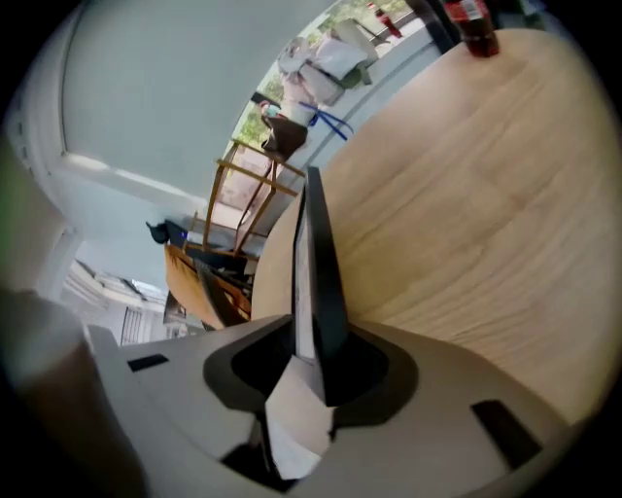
How much more remote from the camera is the point at column 242, row 132 than the point at column 220, row 318? Answer: 419mm
In this picture, how far from the camera is the point at column 373, row 162? Answer: 192mm
Quick one: the point at column 311, row 153 nearer the lens than the point at column 399, row 161? Answer: nope
